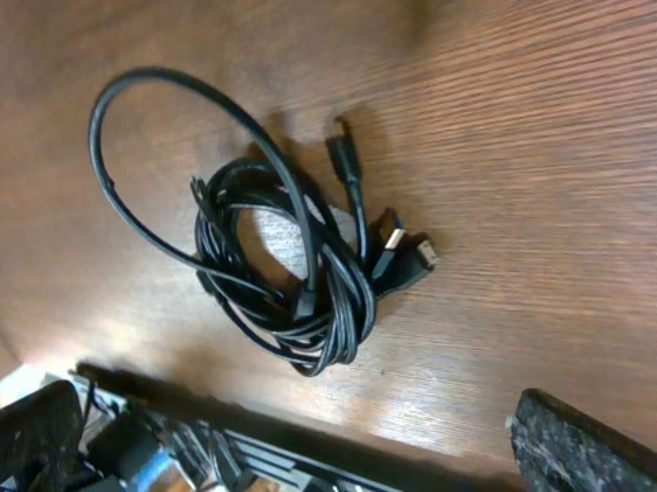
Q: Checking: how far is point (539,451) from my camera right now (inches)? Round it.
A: 3in.
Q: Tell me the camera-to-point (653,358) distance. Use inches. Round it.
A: 7in.
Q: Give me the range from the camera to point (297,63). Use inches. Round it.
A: 8in.
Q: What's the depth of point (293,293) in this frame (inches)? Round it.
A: 11in.
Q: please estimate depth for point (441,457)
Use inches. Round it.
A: 11in.
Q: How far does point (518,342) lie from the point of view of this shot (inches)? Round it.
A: 8in.
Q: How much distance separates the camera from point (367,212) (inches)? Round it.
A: 9in.
